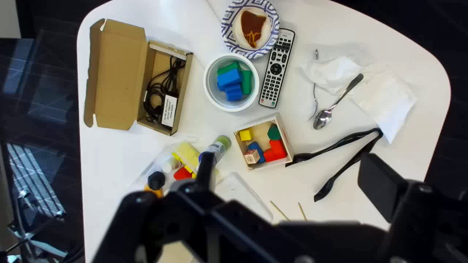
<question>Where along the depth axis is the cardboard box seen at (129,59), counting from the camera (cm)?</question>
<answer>78 centimetres from the camera.</answer>
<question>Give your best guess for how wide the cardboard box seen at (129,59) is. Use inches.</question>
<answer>roughly 11 inches</answer>
